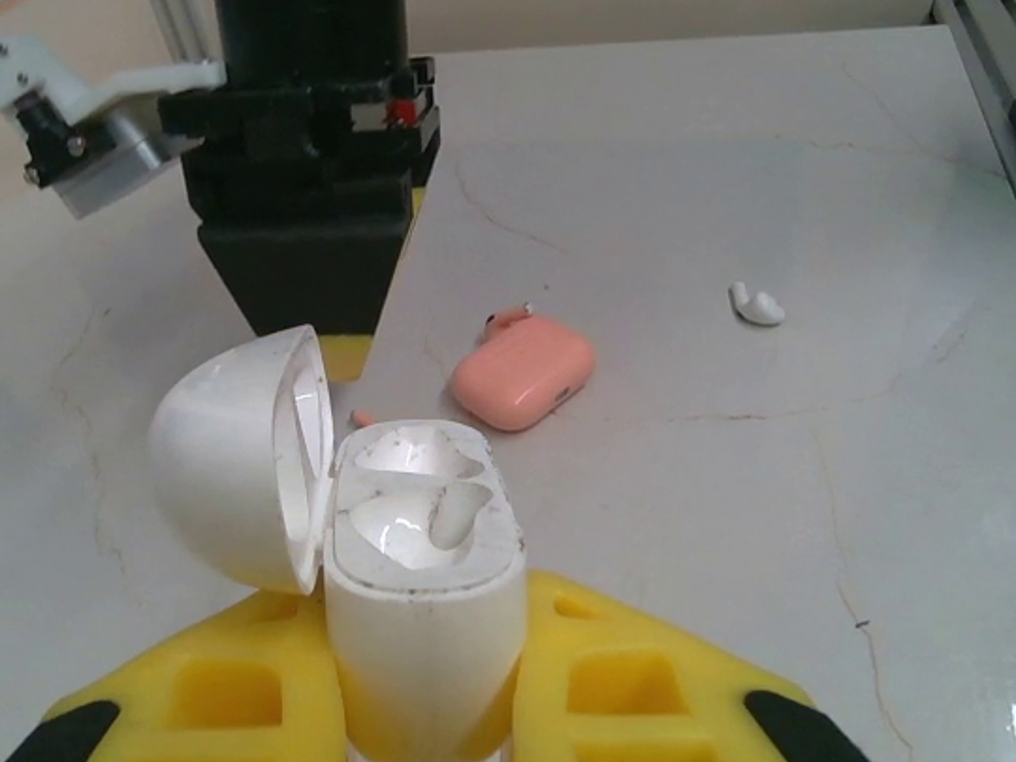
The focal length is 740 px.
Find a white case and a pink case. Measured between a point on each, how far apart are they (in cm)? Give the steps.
White case: at (420, 578), depth ~ 6.7 cm
Pink case: at (523, 377), depth ~ 30.8 cm
Offset across the image ~ 4.3 cm
Depth offset = 30.8 - 6.7 = 24.1 cm
Straight-line distance = sqrt(offset across the image**2 + depth offset**2) = sqrt(4.3**2 + 24.1**2) = 24.5 cm
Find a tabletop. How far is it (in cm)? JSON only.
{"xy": [796, 514], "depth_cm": 25.7}
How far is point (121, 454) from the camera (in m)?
0.346
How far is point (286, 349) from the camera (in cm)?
8.5
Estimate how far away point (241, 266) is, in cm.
21.2
